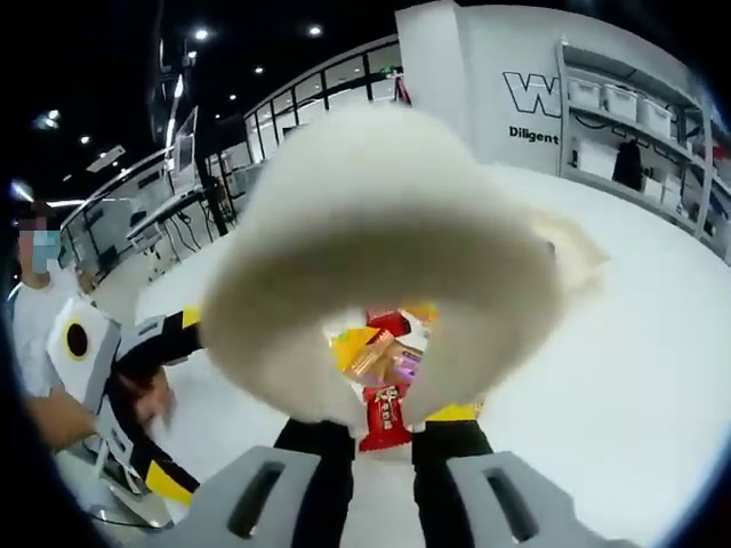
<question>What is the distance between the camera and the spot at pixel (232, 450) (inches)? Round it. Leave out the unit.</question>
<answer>5</answer>
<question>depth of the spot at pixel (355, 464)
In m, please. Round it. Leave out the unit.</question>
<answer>0.12</answer>
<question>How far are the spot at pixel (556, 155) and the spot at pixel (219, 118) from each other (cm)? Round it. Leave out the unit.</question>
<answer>593</answer>
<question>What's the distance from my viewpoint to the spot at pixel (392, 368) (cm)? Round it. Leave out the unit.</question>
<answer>16</answer>
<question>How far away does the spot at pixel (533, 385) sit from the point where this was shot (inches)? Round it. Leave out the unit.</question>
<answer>5</answer>
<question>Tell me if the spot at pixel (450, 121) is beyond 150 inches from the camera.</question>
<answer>no</answer>
